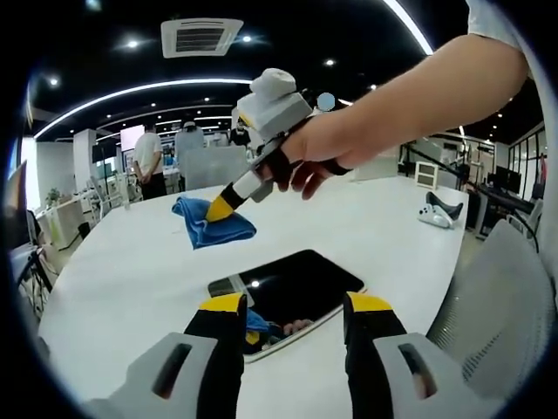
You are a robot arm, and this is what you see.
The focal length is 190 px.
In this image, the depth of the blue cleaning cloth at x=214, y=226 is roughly 0.22 metres.
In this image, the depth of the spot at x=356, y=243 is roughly 0.43 metres.
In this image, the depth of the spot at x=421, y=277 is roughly 0.29 metres.
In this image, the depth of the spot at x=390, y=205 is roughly 0.73 metres.
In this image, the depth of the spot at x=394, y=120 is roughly 0.14 metres.
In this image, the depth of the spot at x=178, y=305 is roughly 0.23 metres.
